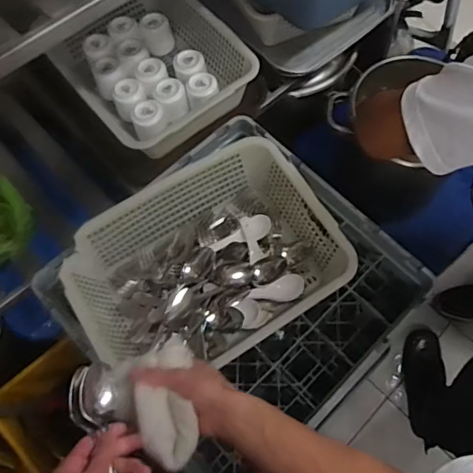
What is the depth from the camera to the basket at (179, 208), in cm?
81.5
